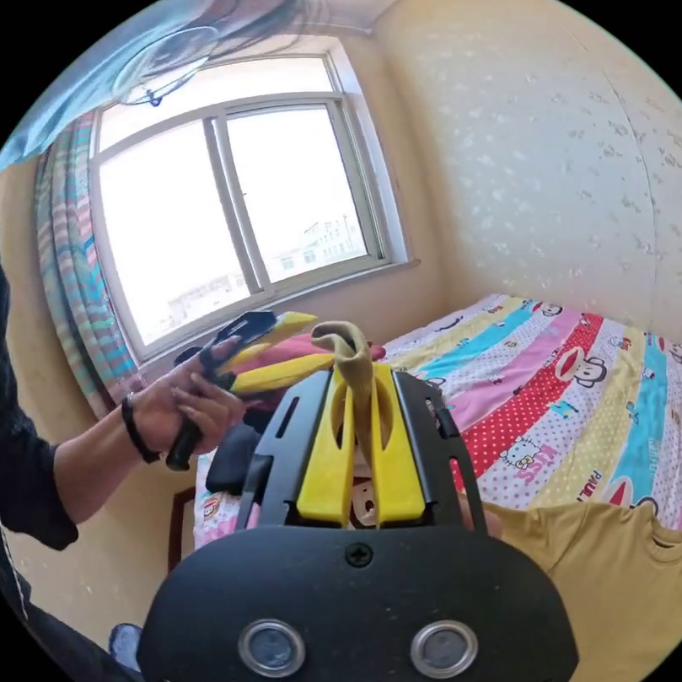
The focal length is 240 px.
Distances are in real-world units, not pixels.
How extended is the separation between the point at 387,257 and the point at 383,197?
15.35 inches

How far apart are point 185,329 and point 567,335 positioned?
1781 millimetres

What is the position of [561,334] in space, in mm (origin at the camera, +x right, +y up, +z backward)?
(832, 58, -657)

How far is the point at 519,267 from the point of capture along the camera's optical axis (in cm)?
100.1

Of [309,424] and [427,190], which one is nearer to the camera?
[309,424]

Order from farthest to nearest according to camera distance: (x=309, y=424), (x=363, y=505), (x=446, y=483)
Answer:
1. (x=363, y=505)
2. (x=309, y=424)
3. (x=446, y=483)

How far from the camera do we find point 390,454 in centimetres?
6.9

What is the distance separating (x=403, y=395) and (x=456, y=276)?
62.60 inches

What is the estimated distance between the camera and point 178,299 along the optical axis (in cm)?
114.3

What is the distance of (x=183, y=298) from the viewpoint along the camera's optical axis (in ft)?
3.789

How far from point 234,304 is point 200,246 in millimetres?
385

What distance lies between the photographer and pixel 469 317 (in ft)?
3.321

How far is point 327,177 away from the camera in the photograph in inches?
51.07

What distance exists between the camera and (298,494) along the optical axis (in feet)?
0.193

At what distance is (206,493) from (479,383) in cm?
85.0

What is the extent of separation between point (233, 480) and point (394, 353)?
0.699 metres

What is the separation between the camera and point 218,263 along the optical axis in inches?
46.97

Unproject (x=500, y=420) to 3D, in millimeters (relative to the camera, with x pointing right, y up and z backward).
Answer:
(377, -178, -456)

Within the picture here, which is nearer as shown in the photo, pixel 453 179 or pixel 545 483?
pixel 545 483

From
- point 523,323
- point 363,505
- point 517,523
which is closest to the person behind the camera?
point 517,523

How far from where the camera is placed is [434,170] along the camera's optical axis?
1193mm

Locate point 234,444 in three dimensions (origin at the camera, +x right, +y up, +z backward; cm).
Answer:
(-30.9, -28.4, -59.4)

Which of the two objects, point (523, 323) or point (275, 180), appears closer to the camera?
point (523, 323)
